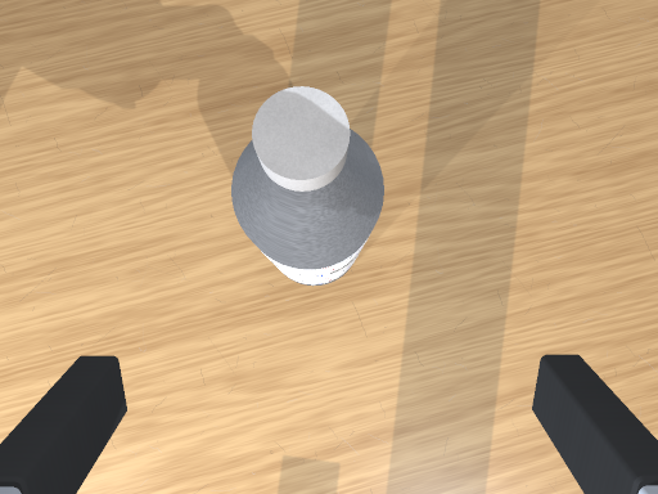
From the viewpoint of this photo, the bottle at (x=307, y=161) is 14.1 cm away.
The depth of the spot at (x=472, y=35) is 37.7 cm.
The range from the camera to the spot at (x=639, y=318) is 34.5 cm.
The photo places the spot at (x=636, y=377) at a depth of 33.9 cm.
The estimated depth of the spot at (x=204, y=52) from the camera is 37.2 cm.
